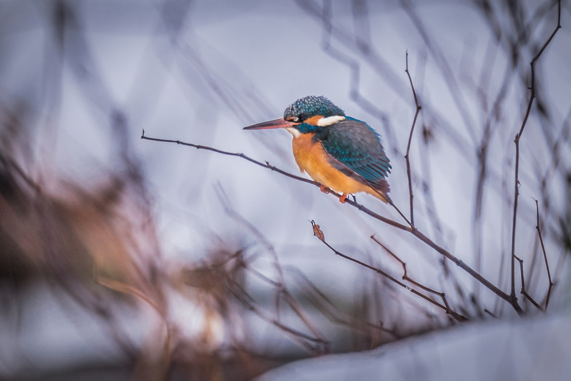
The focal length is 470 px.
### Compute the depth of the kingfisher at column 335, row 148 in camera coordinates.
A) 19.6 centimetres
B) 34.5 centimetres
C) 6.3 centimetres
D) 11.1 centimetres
B

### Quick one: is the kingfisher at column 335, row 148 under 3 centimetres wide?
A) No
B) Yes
A

